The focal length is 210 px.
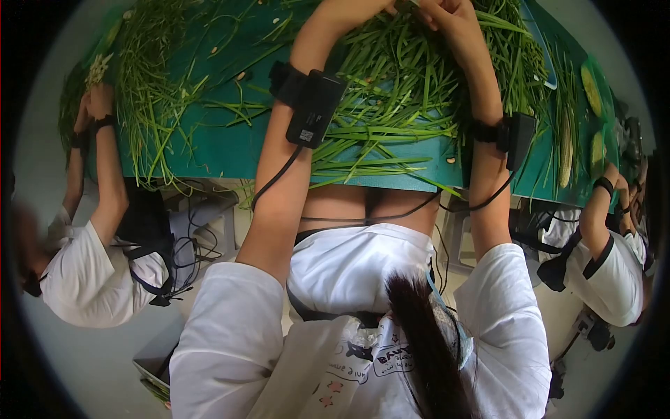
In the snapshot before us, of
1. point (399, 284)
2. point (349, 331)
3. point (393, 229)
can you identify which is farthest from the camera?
point (393, 229)

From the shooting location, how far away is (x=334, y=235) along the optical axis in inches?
16.77

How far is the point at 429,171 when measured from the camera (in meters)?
0.281

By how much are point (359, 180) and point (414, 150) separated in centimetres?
8.9

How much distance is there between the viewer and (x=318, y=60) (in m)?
0.169

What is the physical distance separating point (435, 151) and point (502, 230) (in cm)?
15.5

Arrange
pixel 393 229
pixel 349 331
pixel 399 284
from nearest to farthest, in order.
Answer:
pixel 349 331 → pixel 399 284 → pixel 393 229

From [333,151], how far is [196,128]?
0.755ft

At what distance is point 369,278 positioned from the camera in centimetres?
36.9

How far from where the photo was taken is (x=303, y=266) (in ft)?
1.324

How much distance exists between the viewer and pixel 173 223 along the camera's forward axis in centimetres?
63.6

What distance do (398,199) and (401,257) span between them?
13.1 centimetres

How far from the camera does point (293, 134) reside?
18.3 centimetres

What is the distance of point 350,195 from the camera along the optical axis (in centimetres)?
47.1

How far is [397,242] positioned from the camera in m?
0.406

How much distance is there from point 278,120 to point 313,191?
255 millimetres

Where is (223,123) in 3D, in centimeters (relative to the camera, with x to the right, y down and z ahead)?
(-17.0, -12.3, 27.4)

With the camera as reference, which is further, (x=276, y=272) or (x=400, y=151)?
(x=400, y=151)

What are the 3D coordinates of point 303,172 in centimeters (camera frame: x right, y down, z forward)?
(-3.8, -3.7, 24.3)

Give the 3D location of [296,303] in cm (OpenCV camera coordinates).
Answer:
(-8.1, 20.3, 40.0)

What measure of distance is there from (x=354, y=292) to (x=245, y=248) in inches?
8.76

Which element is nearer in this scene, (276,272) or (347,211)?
(276,272)
